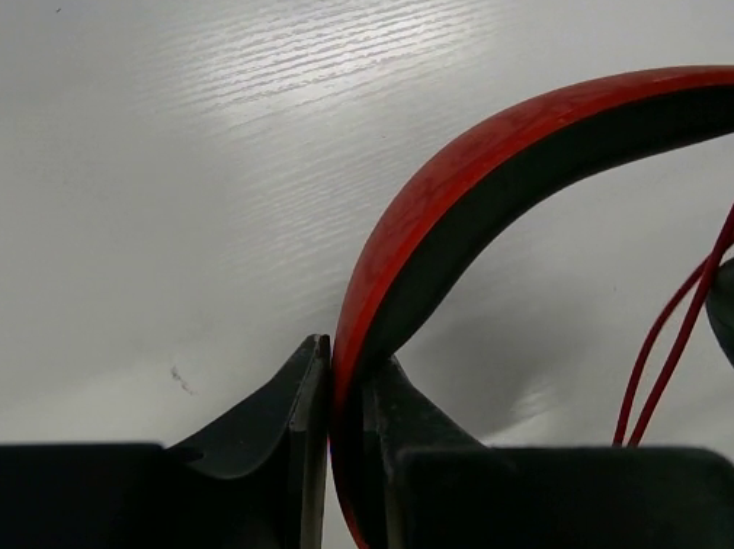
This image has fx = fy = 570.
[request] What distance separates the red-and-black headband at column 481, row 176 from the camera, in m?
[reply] 0.104 m
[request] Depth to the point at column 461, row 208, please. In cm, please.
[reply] 10.6 cm
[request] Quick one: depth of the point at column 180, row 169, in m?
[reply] 0.230 m
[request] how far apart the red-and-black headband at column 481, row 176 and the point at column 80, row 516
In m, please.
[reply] 0.087 m
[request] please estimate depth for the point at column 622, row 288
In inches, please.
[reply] 10.8 in
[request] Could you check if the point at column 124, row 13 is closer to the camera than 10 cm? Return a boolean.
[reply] false
